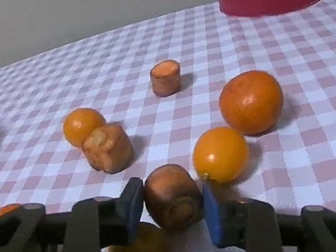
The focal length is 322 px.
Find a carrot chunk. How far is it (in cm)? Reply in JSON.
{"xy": [171, 203], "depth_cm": 13.0}
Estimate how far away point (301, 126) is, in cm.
19.6
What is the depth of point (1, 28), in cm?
57.7
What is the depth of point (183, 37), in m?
0.394
